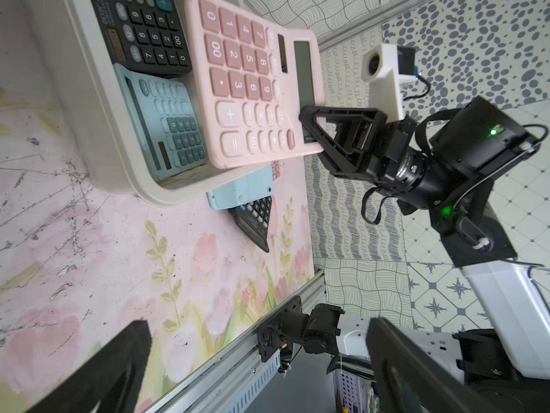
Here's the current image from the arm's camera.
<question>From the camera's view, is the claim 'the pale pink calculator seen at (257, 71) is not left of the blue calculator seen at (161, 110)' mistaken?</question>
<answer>No.</answer>
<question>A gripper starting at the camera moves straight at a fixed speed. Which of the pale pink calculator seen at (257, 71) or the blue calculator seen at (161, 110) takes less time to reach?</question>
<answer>The pale pink calculator.</answer>
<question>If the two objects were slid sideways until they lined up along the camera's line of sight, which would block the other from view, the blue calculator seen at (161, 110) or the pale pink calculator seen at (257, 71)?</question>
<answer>The pale pink calculator.</answer>
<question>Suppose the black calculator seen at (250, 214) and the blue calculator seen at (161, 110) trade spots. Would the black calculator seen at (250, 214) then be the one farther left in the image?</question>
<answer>Yes.</answer>
